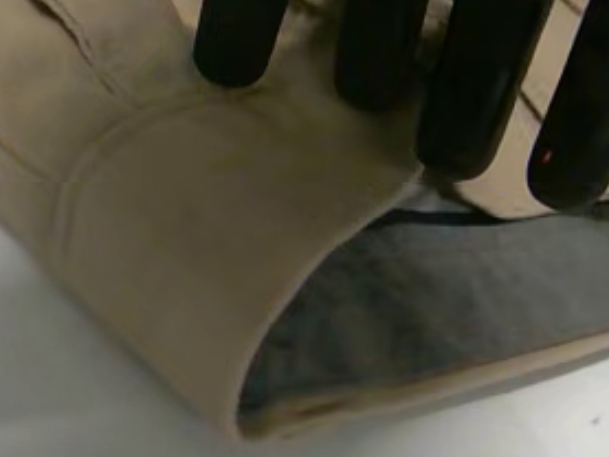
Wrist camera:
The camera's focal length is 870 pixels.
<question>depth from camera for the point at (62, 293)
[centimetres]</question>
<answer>14.7 centimetres.</answer>
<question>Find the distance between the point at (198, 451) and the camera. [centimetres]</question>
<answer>13.9 centimetres.</answer>
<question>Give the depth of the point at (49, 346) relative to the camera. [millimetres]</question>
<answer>139 millimetres.</answer>
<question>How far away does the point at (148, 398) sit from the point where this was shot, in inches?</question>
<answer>5.5 inches.</answer>
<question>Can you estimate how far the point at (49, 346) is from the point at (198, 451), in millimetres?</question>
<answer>30 millimetres.</answer>
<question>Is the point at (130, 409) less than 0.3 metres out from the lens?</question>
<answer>Yes.</answer>
